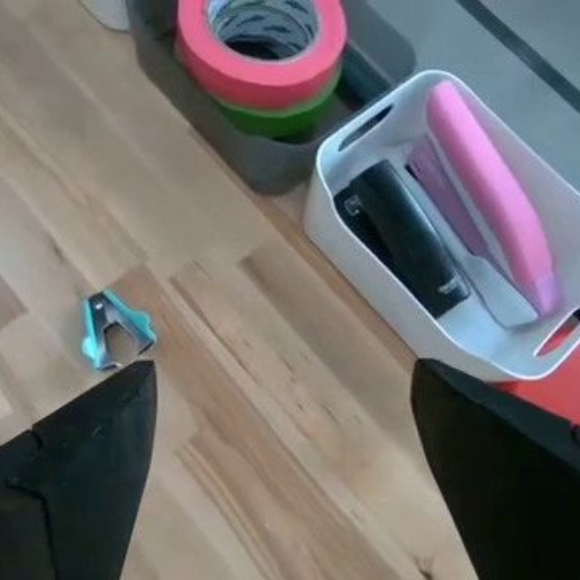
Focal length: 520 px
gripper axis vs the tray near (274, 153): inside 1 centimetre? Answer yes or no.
No.
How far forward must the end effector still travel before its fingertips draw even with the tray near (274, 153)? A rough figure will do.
Approx. 26 centimetres.
